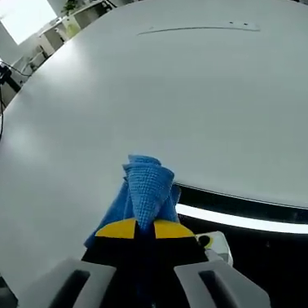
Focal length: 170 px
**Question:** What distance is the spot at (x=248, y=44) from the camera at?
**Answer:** About 22 cm.

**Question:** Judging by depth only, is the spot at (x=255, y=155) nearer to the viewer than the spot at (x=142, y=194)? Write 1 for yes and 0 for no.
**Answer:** 0

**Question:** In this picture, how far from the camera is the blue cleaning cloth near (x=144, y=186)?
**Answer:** About 10 cm.

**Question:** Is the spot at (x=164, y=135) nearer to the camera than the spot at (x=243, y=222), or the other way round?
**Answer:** The spot at (x=243, y=222).

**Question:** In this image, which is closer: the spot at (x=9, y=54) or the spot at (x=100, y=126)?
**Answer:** The spot at (x=100, y=126).

